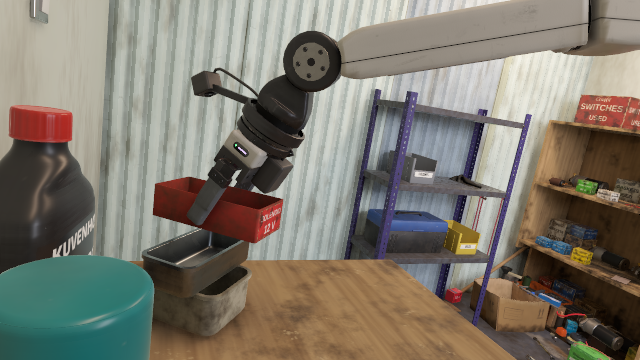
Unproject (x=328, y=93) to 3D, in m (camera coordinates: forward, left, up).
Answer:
(2.019, -0.043, 0.437)

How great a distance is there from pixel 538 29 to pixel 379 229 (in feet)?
5.48

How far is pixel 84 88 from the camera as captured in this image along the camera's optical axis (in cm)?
119.5

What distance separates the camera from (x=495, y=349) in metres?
0.50

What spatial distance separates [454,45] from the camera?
0.34 metres

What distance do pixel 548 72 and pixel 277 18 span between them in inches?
72.61

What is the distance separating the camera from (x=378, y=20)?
201.2cm

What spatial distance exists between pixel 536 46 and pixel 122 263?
0.34 meters

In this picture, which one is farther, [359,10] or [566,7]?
[359,10]

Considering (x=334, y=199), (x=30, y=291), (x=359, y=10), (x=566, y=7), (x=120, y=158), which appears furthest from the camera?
(x=334, y=199)

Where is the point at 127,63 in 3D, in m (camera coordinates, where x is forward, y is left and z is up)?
(1.663, 0.802, 0.485)

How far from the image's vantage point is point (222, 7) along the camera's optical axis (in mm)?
1733

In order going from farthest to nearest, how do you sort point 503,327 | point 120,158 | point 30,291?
point 503,327 > point 120,158 > point 30,291

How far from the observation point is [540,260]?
2809 millimetres

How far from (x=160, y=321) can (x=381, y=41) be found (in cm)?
37.3

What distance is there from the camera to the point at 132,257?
1.86 m

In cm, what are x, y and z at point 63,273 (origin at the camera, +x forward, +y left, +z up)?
(17.3, 11.1, -4.0)

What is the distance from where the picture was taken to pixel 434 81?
7.312ft

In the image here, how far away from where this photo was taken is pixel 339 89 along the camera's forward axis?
2028 millimetres

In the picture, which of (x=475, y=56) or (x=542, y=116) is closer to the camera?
(x=475, y=56)

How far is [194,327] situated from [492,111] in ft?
8.12

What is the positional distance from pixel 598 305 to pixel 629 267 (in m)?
0.30

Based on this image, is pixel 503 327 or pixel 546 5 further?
pixel 503 327
